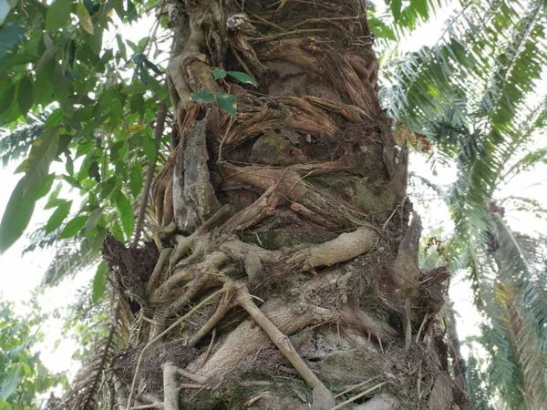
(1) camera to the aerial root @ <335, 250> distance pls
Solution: 6.0ft
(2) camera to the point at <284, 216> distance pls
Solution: 6.3ft
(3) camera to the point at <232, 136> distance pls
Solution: 6.7ft
